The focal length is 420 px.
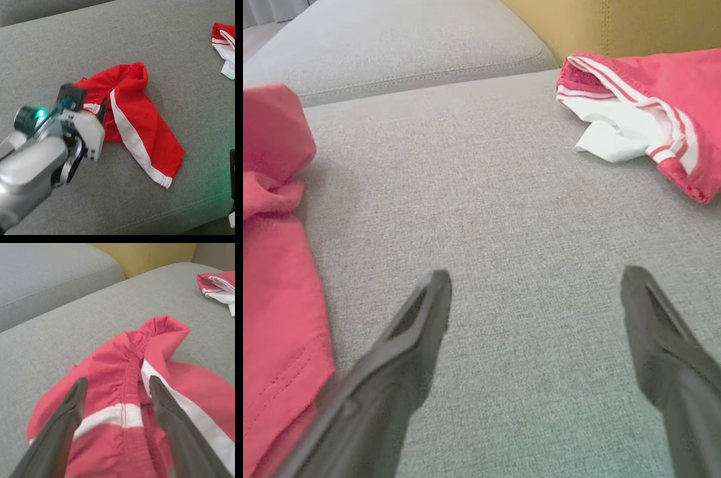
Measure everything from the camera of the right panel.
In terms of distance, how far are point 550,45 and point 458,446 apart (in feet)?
2.55

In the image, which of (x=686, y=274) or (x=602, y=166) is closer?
(x=686, y=274)

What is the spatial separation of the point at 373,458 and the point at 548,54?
2.395 ft

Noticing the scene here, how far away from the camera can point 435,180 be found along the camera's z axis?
284 millimetres

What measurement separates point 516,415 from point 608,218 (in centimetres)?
12.2

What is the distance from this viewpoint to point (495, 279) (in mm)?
213

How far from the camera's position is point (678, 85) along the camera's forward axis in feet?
0.95

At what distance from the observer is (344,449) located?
0.07m

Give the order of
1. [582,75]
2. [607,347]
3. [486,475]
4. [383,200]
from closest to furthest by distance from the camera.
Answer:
[486,475] < [607,347] < [383,200] < [582,75]

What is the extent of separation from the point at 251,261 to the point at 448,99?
0.25m

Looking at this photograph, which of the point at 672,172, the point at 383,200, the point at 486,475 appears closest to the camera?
the point at 486,475

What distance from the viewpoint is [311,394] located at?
0.17 m

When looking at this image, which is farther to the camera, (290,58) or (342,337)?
(290,58)

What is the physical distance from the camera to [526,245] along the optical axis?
0.746 feet

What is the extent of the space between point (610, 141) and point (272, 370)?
22.6cm

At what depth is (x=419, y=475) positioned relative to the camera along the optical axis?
0.516 ft

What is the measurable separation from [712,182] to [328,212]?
0.736 feet

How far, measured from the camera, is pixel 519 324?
0.19 meters

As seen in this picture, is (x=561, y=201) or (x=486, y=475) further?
(x=561, y=201)

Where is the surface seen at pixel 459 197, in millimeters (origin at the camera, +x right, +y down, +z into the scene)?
(-14, -26, 267)

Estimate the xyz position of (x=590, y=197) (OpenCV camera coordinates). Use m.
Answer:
(0.066, -0.025, 0.251)

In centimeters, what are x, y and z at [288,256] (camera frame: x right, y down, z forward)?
(-9.5, 0.9, 22.1)

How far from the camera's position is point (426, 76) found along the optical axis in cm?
66.8
